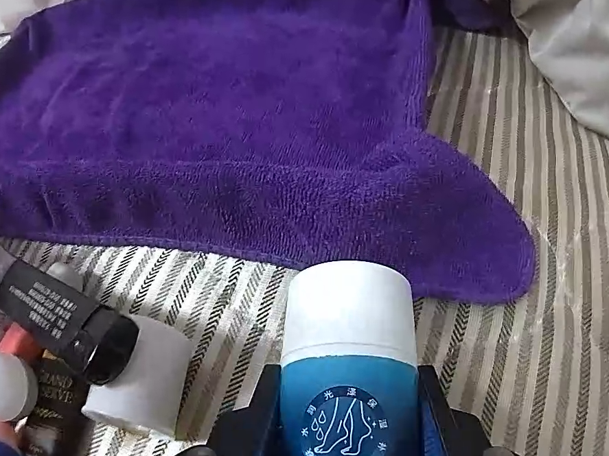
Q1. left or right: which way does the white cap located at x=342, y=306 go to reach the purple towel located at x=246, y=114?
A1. left

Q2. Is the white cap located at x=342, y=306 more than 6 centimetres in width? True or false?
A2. false

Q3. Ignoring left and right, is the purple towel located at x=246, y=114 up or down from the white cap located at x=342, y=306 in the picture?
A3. up

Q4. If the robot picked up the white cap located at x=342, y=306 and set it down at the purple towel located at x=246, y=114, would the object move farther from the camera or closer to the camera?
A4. farther

